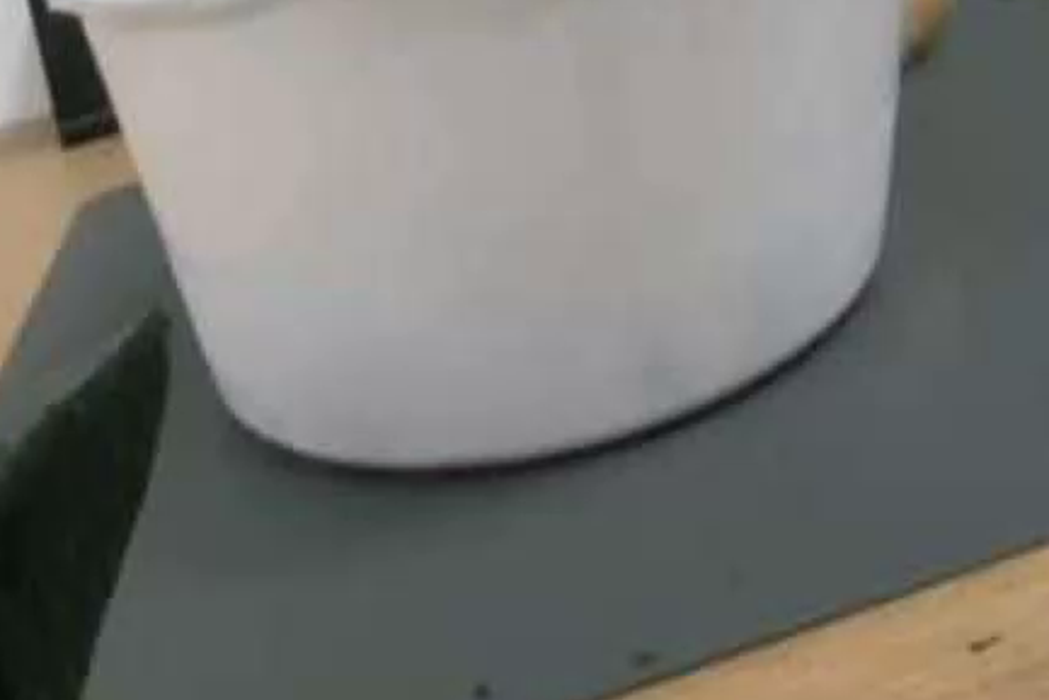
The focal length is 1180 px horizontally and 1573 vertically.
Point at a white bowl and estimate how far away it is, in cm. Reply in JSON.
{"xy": [514, 115], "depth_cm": 22.4}
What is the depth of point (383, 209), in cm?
23.5
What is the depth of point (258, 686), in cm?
22.7
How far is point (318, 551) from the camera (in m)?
0.26
